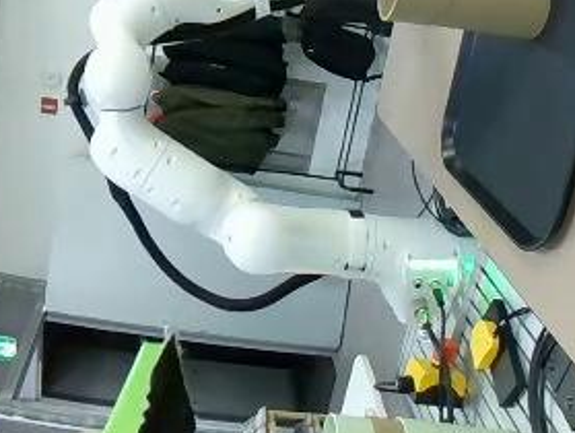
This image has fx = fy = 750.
Q1. Along the viewing direction, how far away is the point at (40, 36)? No need to be exact.
A1. 14 ft.

Q2. Depth of the point at (450, 271) from the viewer? No need to be exact.
A2. 4 ft.

Q3. Report the point-to-point distance between the point at (246, 149) and the point at (29, 378). No need to be exact.
A3. 8 ft.

Q4. Estimate the real-world distance between the point at (40, 36) and the point at (7, 157). No need to be exact.
A4. 3 ft.

Q5. How long would a straight line from the point at (450, 271) to the point at (126, 264) be? No need to be exact.
A5. 13 ft.

Q6. Give the depth of the point at (7, 157) relative to the camera. No need to be exact.
A6. 15 ft.

Q7. Is the point at (477, 250) nearer the camera than the point at (126, 264) is? Answer yes or no.
A7. Yes.

Q8. what depth is the point at (246, 149) at
No need to be exact.
A8. 15 ft.

